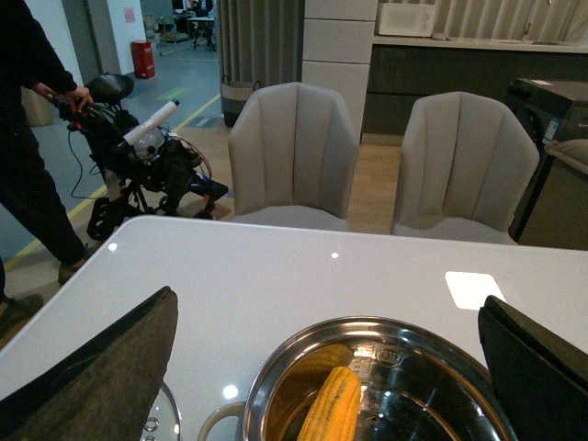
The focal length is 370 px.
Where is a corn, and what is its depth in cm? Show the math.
Pixel: (333, 416)
Edge pixels: (314, 402), (358, 409)
Apparent size = sqrt((358 - 314)^2 + (409 - 402)^2) = 45 px
Physical size ≈ 4.3 cm
Distance from the camera = focal length * physical size / apparent size = 370 * 4.3 / 45 = 35.4 cm
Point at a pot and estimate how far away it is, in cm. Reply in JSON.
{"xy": [277, 368], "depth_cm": 34.0}
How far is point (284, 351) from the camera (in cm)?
35.3
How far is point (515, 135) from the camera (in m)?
1.191
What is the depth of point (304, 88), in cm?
129.8
